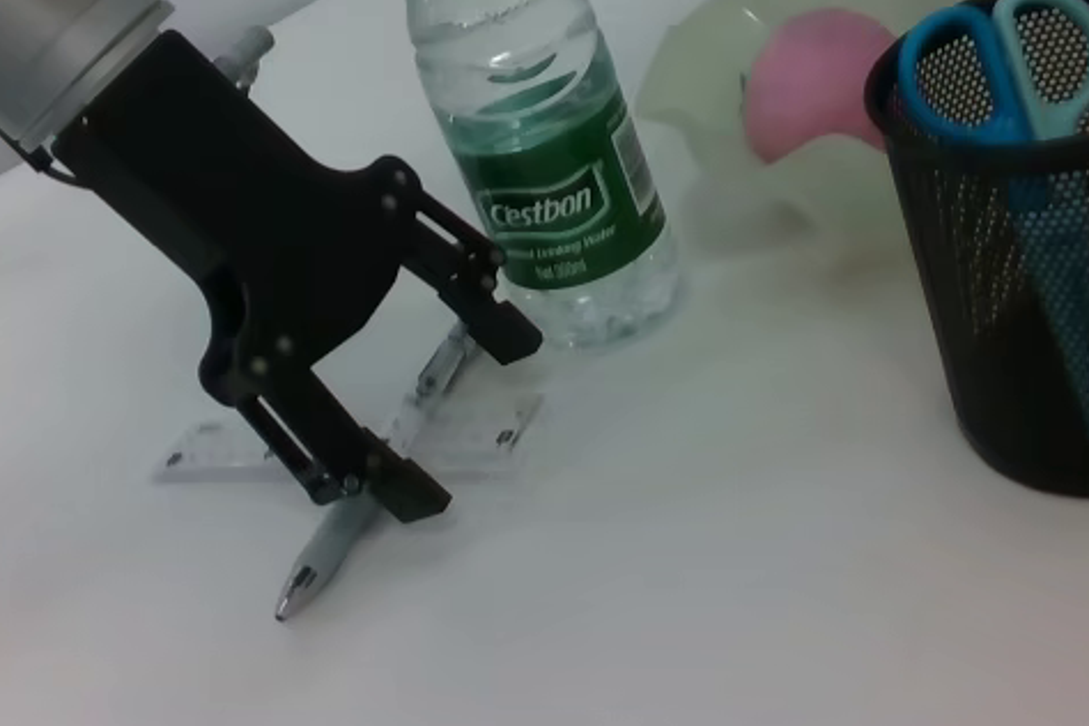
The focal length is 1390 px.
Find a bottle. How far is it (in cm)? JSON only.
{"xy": [536, 116], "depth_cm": 42.3}
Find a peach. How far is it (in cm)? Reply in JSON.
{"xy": [816, 79], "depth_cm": 46.6}
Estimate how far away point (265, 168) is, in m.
0.36
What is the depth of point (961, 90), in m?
0.36
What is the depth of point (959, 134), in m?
0.35
